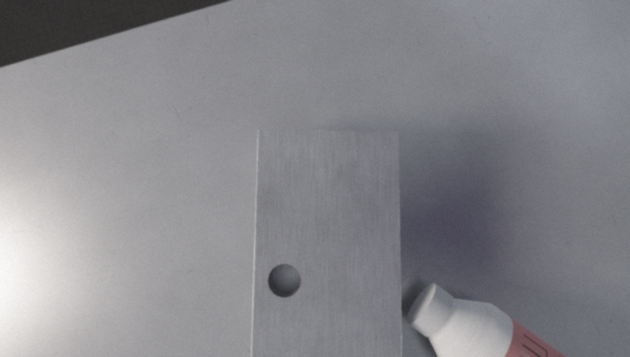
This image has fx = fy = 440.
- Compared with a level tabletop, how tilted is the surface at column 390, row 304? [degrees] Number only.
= 0
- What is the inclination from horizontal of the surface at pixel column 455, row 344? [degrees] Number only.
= 38
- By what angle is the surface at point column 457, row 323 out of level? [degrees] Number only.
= 29
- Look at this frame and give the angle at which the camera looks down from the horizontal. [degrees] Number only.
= 82
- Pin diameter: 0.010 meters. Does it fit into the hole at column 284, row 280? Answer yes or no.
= Yes
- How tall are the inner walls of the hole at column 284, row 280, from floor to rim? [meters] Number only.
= 0.034
